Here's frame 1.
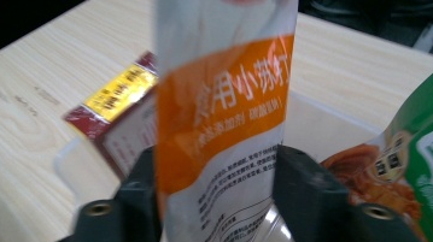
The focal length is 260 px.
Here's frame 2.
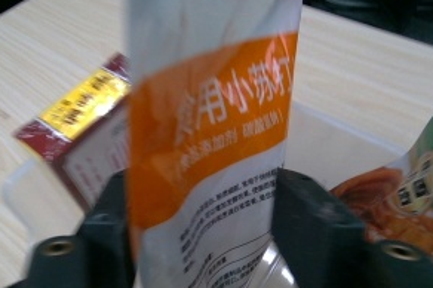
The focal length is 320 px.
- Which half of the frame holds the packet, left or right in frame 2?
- right
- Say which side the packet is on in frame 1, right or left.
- right
